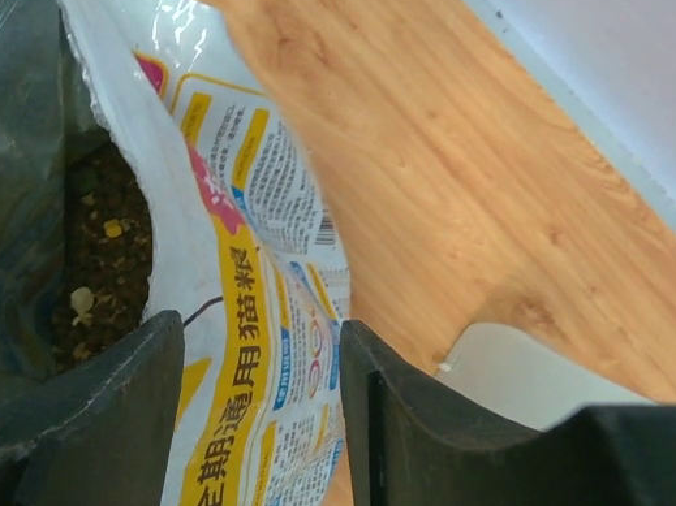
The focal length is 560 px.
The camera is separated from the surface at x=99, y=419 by 8 cm.
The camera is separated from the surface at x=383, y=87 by 49 cm.
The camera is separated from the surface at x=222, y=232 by 17 cm.
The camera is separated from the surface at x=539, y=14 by 51 cm.
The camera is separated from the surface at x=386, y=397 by 9 cm.
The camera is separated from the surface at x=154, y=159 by 16 cm.
